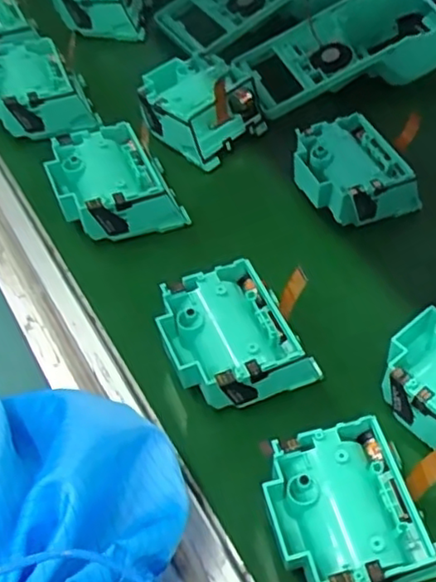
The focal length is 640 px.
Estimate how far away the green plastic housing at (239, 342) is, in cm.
36.3
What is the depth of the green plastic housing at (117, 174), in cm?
44.5
